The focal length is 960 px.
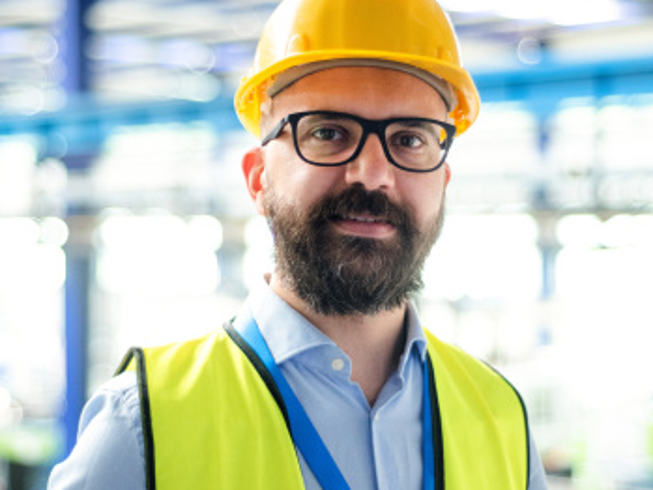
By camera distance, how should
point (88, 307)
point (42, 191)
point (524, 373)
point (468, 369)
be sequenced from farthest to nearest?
point (524, 373) → point (88, 307) → point (42, 191) → point (468, 369)

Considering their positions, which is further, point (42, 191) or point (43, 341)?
point (43, 341)

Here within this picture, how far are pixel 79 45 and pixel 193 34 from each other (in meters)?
6.41

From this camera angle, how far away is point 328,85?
1594 mm

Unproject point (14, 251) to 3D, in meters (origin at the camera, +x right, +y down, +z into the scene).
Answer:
(-7.08, 0.15, 21.41)

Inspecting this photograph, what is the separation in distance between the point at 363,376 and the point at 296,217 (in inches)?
11.5

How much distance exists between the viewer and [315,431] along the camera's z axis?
144 cm

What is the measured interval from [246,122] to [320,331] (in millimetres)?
542

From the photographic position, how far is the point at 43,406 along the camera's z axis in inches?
566

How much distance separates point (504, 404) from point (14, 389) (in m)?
15.5

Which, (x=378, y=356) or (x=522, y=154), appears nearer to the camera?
(x=378, y=356)

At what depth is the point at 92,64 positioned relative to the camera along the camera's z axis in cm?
884

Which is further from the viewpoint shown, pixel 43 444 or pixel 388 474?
pixel 43 444

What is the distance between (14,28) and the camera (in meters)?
14.6

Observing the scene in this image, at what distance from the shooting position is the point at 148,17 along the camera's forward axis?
1376 cm

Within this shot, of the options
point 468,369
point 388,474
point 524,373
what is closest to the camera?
point 388,474

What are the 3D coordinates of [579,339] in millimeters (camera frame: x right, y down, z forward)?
(3176, 1193, 12402)

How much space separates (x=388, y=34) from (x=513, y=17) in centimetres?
1092

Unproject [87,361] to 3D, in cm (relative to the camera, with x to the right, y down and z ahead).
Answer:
(-219, 107, 870)

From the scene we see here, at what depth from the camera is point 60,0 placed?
8.98 meters

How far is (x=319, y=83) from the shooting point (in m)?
1.61

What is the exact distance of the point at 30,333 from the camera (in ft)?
63.5

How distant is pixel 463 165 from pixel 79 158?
3536 millimetres
